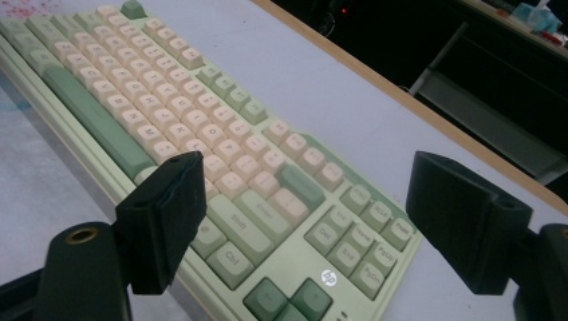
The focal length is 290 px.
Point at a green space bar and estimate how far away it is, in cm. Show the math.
Location: (109, 134)
Edge pixels: (86, 129), (106, 111)
Size in the image = sqrt((106 - 86)**2 + (129 - 111)**2) = 27 px
Physical size ~ 1.8 cm
Distance = focal length * physical size / size in the image = 290 * 1.8 / 27 = 19.3 cm
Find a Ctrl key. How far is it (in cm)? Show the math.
Location: (229, 264)
Edge pixels: (216, 252), (244, 279)
Size in the image = sqrt((244 - 216)**2 + (279 - 252)**2) = 39 px
Physical size ~ 2.2 cm
Distance = focal length * physical size / size in the image = 290 * 2.2 / 39 = 16.4 cm
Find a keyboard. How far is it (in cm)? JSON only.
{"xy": [302, 249], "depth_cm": 18.8}
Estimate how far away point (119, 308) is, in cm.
4.6
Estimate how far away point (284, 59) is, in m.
0.407
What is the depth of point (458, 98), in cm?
147.2
